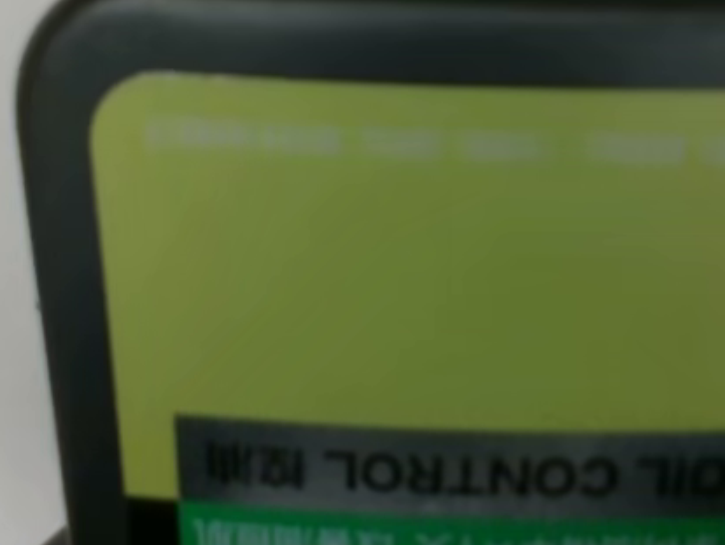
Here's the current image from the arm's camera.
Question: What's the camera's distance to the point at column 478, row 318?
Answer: Roughly 8.0 cm

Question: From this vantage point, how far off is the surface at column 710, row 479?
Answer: Roughly 8.4 cm

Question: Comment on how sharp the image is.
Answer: The image is blurry, and the smaller text can't be read clearly.

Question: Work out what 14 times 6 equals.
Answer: 14 times 6 equals 84.

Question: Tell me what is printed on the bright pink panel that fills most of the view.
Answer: The panel filling most of the view is yellow-green, not pink, and it has a faint line of pale, unreadable text.

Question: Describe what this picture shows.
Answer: It is a close-up of a dark, round-cornered object with a yellow-green panel and upside-down printing that includes the words "OIL CONTROL" and Chinese characters.

